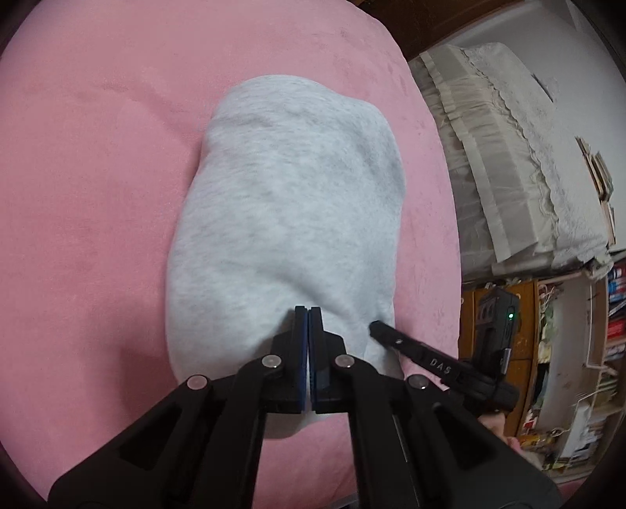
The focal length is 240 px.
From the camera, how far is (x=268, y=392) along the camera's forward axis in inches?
2.79

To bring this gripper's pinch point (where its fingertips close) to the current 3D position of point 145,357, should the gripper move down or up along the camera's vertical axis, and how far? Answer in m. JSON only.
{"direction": "down", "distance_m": 0.042}

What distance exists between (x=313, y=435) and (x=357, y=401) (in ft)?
0.683

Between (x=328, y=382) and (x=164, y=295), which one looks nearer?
(x=328, y=382)

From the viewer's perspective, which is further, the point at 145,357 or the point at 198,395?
the point at 145,357

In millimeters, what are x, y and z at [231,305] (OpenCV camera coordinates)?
(-44, 28, 127)

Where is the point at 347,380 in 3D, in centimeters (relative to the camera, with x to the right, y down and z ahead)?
(1.3, 4.4, 7.5)

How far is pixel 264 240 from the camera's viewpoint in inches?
5.50

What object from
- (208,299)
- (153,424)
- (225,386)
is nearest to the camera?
(153,424)

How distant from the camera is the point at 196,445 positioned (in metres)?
0.047

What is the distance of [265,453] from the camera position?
0.172m

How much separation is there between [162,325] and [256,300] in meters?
0.089

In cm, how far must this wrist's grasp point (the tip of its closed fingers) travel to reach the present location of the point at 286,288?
2.4

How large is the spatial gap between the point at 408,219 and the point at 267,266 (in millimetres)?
299

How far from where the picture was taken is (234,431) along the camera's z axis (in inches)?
1.92

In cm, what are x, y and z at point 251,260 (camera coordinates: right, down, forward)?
(-3.4, 0.3, 13.7)

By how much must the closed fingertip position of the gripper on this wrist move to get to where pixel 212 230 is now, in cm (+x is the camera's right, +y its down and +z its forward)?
(-5.9, -5.0, 0.8)

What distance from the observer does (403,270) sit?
0.333 m

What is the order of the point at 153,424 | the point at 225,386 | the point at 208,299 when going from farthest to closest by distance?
the point at 208,299, the point at 225,386, the point at 153,424

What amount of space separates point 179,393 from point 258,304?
7.4 centimetres

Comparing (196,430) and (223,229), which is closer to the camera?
(196,430)

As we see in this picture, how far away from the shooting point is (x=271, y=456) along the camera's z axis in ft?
0.573

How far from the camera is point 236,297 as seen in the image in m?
0.129

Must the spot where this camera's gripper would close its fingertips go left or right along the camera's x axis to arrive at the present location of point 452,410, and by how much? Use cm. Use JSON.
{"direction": "right", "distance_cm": 4.3}

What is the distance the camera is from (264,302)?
0.133m

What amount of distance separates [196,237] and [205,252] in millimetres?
13

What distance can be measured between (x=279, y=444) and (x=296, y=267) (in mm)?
185
